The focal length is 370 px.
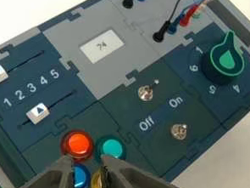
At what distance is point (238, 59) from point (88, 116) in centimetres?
19.2

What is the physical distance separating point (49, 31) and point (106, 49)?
67mm

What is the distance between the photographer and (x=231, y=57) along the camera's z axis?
1.465 ft

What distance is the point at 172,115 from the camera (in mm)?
411

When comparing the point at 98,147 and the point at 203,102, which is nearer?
the point at 98,147

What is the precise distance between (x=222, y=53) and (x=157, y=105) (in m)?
0.10

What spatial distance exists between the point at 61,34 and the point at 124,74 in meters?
0.08

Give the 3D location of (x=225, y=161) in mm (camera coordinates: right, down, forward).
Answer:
(130, 89, 509)

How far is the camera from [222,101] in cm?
44.1

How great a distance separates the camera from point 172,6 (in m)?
0.48

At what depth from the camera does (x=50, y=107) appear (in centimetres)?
37.0

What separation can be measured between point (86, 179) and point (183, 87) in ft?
0.53

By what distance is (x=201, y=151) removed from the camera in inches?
15.89

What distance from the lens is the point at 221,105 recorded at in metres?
0.44

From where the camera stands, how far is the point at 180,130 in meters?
0.40

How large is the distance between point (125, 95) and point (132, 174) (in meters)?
0.29

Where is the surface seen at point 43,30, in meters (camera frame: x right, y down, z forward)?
(-0.092, -0.071, 0.406)

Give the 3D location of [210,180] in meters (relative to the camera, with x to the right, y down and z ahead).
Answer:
(0.106, 0.111, 0.488)

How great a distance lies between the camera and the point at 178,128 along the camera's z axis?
405 millimetres
